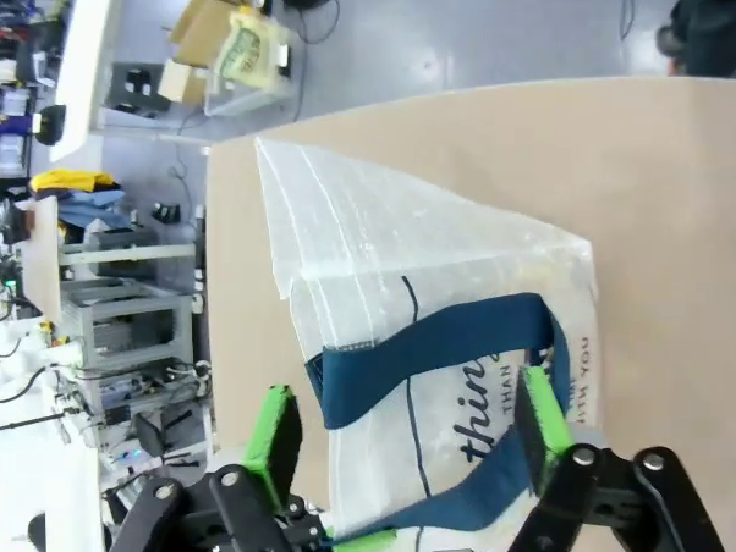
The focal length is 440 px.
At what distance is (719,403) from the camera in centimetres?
30.3

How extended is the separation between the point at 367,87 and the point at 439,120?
1133 mm

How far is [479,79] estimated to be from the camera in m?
1.253

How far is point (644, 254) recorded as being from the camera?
13.79 inches

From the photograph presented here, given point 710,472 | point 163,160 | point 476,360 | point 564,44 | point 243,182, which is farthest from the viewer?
point 163,160

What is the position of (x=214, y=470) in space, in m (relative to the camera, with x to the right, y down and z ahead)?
(-0.038, 0.049, 0.099)

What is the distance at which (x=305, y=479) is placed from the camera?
60.5cm

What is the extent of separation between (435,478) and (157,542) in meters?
0.170

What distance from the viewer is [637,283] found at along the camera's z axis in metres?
0.355

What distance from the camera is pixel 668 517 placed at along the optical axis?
0.069m

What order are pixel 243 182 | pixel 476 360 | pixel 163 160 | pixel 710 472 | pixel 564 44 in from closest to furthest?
pixel 476 360 → pixel 710 472 → pixel 243 182 → pixel 564 44 → pixel 163 160

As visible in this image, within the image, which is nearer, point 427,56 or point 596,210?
point 596,210

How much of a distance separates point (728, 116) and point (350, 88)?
1.404 metres

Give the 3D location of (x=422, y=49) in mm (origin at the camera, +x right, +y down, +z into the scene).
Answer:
(184, -769, 1366)

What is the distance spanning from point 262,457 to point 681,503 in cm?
10.3

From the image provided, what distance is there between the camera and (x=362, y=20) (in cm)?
150.4

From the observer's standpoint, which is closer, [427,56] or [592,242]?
[592,242]

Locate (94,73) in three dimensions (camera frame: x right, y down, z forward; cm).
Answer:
(-96.6, -72.7, 125.5)

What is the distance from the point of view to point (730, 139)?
292 mm

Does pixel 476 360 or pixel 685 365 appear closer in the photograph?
pixel 476 360

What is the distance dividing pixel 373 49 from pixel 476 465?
156.2 cm

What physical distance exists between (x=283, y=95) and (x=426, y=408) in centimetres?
172.2

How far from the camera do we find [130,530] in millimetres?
77
